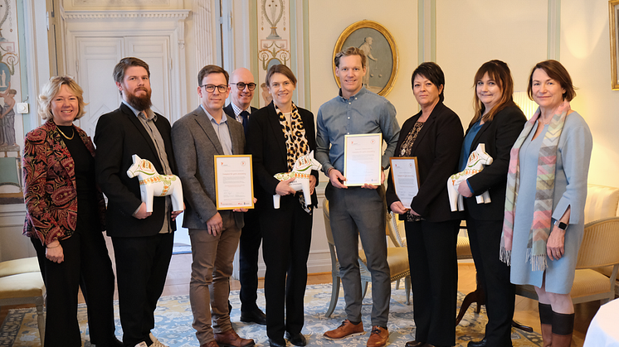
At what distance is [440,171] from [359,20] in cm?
273

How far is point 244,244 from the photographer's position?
348cm

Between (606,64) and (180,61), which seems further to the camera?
(180,61)

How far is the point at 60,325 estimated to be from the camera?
8.30 ft

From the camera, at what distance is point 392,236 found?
394 centimetres

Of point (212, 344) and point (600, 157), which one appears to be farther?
point (600, 157)

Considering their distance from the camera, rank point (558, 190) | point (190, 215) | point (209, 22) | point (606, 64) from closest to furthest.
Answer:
point (558, 190) → point (190, 215) → point (606, 64) → point (209, 22)

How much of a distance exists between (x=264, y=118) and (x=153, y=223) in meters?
0.91

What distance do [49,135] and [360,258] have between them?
219 centimetres

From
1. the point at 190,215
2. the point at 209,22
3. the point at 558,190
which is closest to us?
the point at 558,190

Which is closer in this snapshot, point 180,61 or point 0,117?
point 0,117

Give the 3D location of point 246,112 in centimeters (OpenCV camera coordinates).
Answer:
(-48, -47, 346)

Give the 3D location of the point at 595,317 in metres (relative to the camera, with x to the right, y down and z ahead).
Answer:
(0.84, 0.42, 1.33)

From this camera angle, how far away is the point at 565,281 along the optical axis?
2.28 m

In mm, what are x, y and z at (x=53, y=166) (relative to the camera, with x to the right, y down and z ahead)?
(-1374, -36, 2439)

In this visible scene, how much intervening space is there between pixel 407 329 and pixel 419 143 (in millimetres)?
1444

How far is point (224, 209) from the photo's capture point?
280 cm

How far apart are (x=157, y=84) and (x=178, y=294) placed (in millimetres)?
3602

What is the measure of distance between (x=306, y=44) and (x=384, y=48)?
2.83 feet

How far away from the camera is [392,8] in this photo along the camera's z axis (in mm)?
4879

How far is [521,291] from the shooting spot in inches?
112

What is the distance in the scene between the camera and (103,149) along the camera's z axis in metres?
2.47

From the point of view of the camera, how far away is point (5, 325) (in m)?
3.45
